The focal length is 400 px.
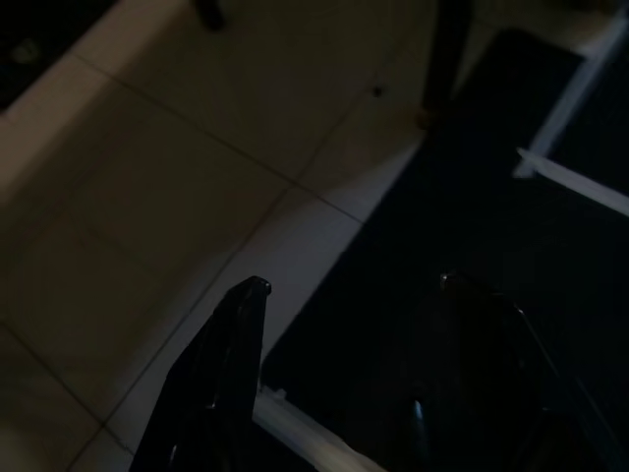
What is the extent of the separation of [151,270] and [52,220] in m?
0.257

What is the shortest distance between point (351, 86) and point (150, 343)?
2.147ft

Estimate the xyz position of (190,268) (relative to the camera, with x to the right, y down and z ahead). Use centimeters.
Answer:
(-24.6, 6.2, 75.9)

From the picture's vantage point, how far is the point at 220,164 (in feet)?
2.721

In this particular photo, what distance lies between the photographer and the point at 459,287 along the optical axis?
105 mm

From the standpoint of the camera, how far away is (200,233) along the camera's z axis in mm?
781

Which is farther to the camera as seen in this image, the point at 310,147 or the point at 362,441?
the point at 310,147

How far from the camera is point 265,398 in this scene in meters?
0.629

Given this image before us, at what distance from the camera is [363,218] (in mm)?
753

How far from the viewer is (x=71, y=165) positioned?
86.1 centimetres

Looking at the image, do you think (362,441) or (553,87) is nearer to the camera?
(362,441)

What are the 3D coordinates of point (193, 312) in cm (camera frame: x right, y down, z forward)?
(-22.9, 13.8, 72.5)

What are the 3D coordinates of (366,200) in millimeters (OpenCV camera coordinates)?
(89, -69, 767)

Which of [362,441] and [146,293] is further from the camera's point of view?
[146,293]

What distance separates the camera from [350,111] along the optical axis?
33.24 inches

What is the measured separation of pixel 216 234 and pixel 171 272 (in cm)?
11.2

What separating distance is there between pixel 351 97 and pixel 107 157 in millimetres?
541

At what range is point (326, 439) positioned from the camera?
600 mm

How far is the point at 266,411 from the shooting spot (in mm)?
622

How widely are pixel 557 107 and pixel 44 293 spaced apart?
1077mm

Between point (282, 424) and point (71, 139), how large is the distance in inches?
29.89
